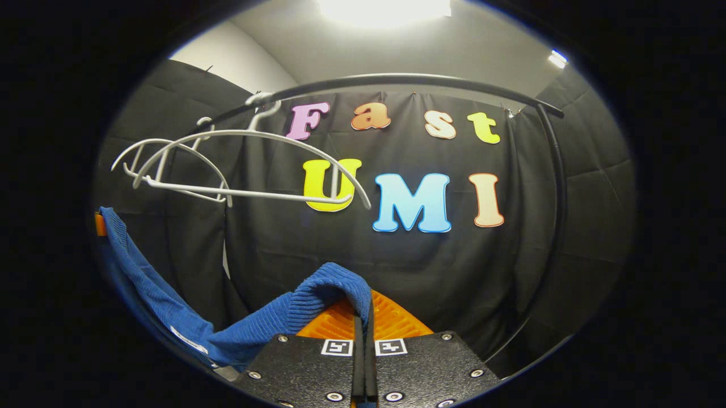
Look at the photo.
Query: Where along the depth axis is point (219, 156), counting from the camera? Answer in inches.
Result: It's roughly 29.4 inches from the lens.
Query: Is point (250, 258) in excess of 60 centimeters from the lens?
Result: yes
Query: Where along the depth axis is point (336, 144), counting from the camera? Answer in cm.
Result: Looks like 90.7 centimeters.
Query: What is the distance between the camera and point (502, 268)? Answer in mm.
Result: About 663 millimeters.
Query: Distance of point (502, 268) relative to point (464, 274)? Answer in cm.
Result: It comes to 22.3 centimeters.
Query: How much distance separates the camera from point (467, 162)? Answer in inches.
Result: 30.7 inches.
